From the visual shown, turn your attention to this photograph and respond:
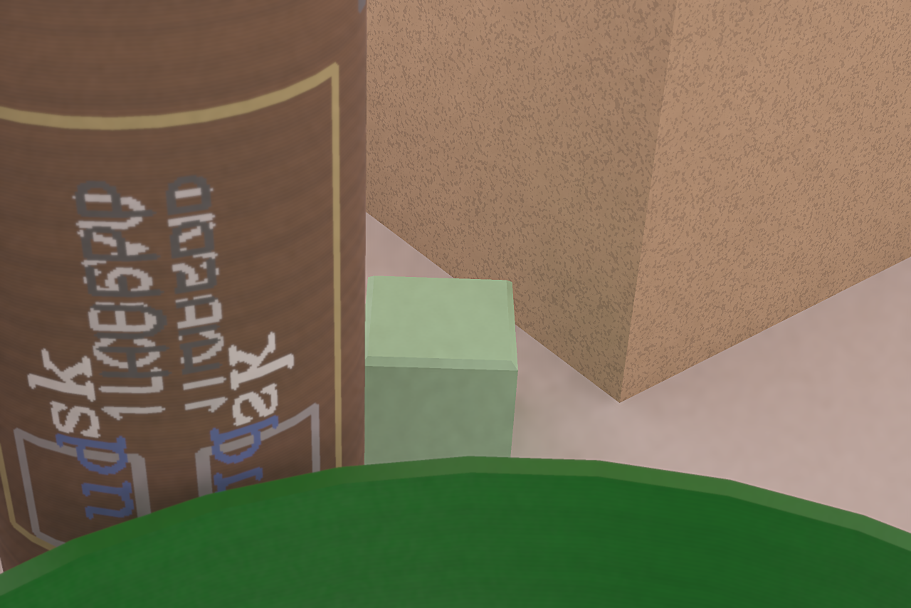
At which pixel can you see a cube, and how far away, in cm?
[438, 368], 24.4 cm

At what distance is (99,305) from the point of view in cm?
15.0

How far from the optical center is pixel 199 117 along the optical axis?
14.0cm

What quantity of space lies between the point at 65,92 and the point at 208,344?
0.113 feet

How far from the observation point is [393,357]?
0.24m

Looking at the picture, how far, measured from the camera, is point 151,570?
0.519 ft

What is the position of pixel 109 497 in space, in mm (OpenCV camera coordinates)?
(-42, 23, 167)

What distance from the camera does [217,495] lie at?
16.2 cm

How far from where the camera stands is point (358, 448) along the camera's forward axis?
190mm

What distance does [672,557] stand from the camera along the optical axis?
170 mm

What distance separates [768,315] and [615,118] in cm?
7.3

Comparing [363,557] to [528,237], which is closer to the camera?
[363,557]

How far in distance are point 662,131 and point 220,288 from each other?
4.59 inches

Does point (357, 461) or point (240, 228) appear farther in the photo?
point (357, 461)

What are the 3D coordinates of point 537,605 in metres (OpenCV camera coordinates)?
(0.010, 0.038, 0.173)

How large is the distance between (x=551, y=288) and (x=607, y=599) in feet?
0.40

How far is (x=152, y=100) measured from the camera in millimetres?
137
